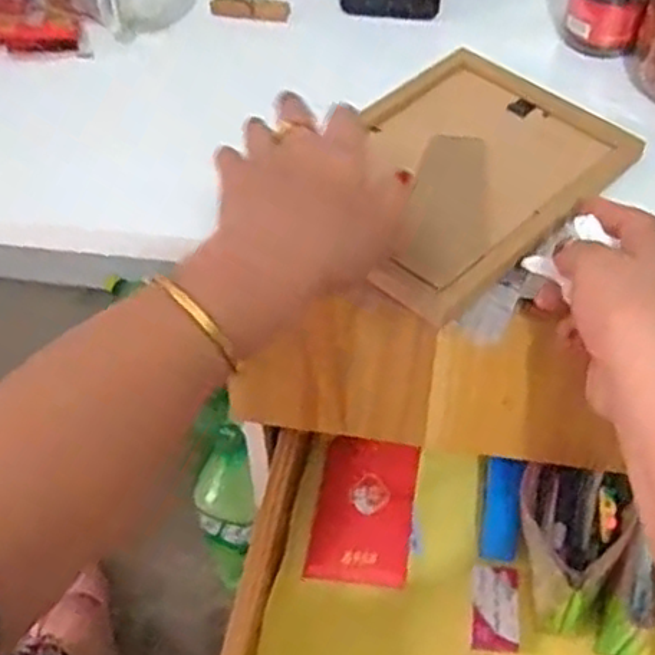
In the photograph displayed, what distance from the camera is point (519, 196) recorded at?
546mm

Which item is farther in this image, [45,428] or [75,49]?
[75,49]

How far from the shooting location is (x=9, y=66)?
2.243ft

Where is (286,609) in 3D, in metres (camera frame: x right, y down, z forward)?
(-0.033, 0.228, 0.697)

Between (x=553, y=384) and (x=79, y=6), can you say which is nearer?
(x=553, y=384)

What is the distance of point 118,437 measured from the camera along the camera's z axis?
1.253 feet

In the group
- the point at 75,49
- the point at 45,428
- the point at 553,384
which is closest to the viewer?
the point at 45,428

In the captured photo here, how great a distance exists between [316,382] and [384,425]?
6.7 cm

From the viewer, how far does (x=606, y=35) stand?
2.118 ft

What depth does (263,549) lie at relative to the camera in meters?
0.648

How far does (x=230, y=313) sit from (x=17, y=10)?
0.424 metres

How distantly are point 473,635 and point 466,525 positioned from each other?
9.4 cm

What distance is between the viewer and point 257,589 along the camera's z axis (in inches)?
24.57

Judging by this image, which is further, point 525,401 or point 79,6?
point 79,6

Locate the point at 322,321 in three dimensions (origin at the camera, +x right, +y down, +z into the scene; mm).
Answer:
(-3, -3, 564)

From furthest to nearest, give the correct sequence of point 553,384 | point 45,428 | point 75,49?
point 75,49 → point 553,384 → point 45,428

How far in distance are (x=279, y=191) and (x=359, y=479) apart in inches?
15.16

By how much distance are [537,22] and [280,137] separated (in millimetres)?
331

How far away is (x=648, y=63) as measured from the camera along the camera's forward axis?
24.02 inches

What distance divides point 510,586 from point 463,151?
0.357 m

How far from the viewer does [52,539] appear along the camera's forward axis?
1.216 ft

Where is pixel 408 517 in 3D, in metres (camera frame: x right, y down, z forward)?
(0.070, 0.164, 0.745)

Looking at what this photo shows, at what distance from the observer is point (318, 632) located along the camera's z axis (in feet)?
2.261
